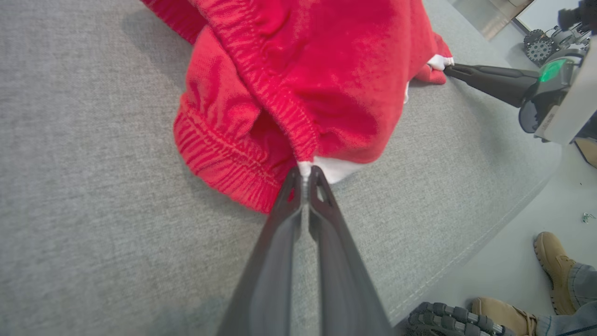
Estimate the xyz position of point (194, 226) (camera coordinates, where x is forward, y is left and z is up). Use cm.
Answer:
(9.5, 4.4, -2.8)

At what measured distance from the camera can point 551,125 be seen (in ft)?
0.560

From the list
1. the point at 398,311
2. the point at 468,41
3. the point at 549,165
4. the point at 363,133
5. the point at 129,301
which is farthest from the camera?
the point at 468,41

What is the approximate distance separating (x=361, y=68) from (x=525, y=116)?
0.632 feet

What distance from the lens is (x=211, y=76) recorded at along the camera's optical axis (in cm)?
8.5

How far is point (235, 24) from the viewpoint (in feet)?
0.278

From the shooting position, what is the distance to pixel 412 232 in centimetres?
14.8

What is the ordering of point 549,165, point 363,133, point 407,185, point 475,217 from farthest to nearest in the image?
point 549,165 → point 475,217 → point 407,185 → point 363,133

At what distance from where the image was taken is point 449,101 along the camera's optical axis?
222 millimetres

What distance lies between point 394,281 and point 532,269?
93.4 cm

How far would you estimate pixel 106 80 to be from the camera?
101 mm

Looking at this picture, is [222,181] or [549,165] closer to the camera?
[222,181]

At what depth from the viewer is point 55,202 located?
79 millimetres

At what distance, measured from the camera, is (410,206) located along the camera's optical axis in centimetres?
15.3

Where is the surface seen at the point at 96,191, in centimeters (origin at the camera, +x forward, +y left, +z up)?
(8.5, 7.7, -1.2)

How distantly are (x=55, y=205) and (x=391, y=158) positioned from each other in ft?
0.564

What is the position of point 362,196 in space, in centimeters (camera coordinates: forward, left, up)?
(13.7, -3.8, -2.2)

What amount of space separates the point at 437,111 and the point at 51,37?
263mm

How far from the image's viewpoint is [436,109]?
0.206 m

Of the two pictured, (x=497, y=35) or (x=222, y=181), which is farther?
(x=497, y=35)

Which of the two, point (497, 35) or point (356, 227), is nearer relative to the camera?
point (356, 227)

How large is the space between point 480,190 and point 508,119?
151 millimetres

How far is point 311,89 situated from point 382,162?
0.081 m
